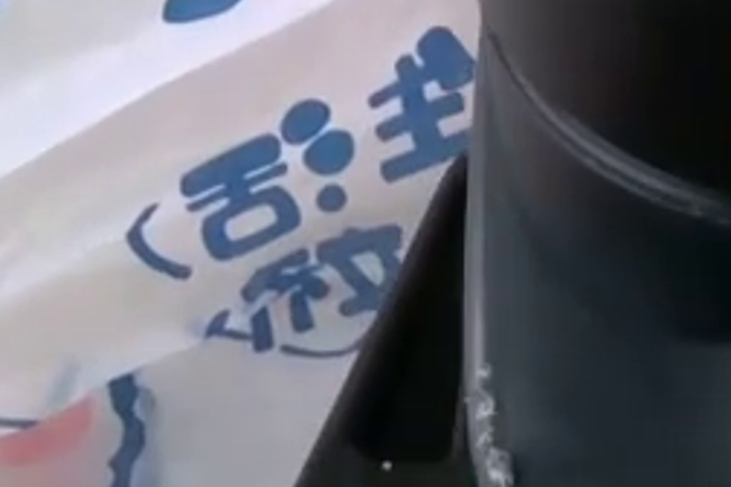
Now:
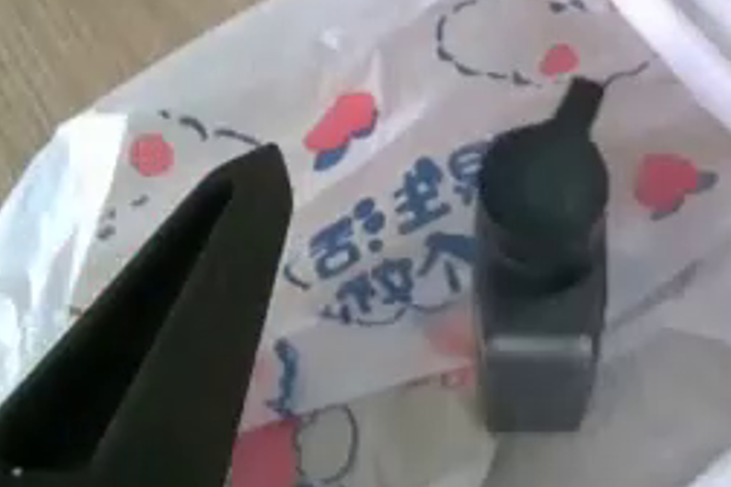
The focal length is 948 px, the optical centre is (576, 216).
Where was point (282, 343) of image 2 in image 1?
[127, 384]
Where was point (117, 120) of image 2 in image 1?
out of view
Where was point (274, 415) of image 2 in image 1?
out of view
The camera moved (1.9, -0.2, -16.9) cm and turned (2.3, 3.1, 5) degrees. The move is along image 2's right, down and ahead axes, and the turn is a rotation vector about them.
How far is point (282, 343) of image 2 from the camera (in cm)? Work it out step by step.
Same point in image 1: (127, 384)
Lens distortion: small
Corrected for the turn = (127, 384) rotated by (-2.3, -3.1, -5) degrees = (77, 471)
Parallax in x = 77 − 282 = -205 px
Pixels from centre = 77 − 576 = -499 px
Depth = (focal length × move right − pixels from centre × move ahead) / parallax = (948 × 1.9 − (-499) × (-16.9)) / (-205) = (1801.2 − 8433.1) / (-205) = -6631.9 / (-205) = 32.4 cm
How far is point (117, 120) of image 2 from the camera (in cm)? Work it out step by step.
Same point in image 1: out of view, so can't triangulate
Depth ≈ 23.1 cm
